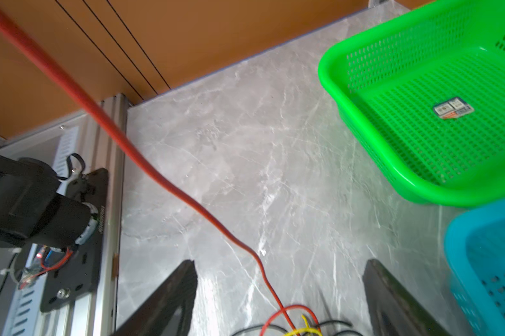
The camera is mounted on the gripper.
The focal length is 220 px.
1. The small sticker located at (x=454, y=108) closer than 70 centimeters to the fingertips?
yes
